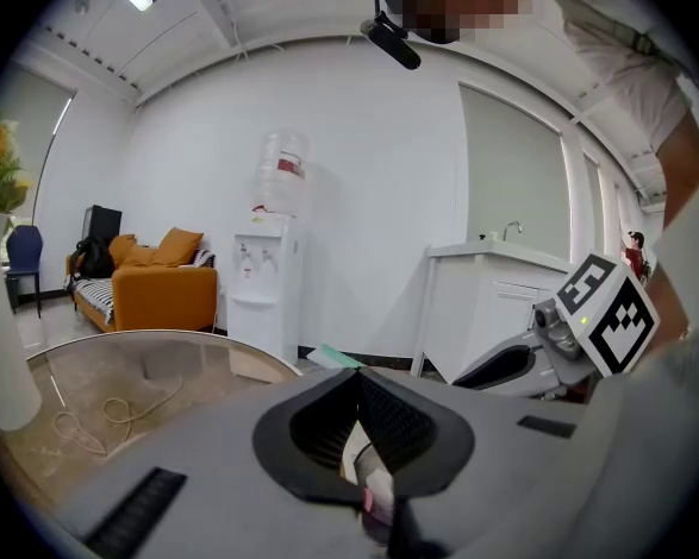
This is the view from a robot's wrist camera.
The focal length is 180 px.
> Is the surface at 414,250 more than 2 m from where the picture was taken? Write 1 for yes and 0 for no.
0
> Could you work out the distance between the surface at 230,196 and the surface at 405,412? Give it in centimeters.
149.6 cm or so.
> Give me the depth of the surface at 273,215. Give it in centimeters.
76.0 cm or so.
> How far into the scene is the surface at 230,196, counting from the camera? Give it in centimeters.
About 108.7 cm from the camera.
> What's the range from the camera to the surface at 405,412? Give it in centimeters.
Somewhere near 6.2 cm.
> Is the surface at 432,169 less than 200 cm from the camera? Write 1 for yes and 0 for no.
1
